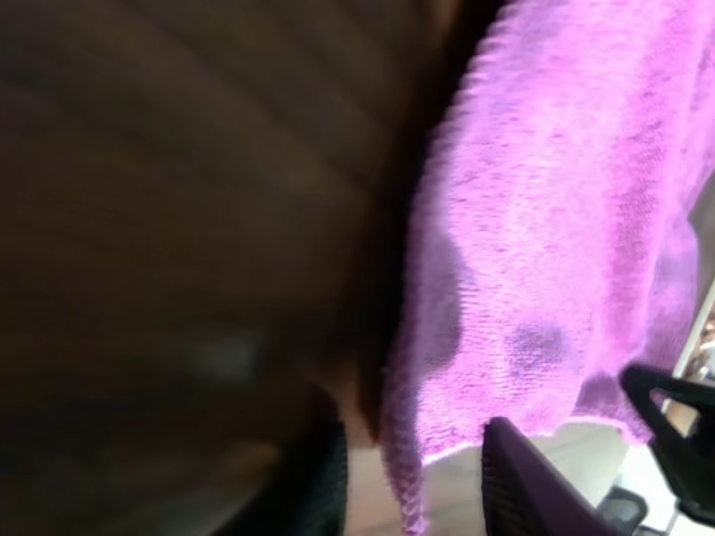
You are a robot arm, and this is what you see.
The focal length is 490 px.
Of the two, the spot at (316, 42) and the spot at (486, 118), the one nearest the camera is the spot at (316, 42).
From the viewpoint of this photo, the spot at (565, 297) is 14.1 centimeters away.
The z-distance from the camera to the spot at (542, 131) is 10.3 centimeters.
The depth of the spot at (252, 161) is 6.5 centimeters.
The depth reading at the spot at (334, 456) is 8.3 centimeters.
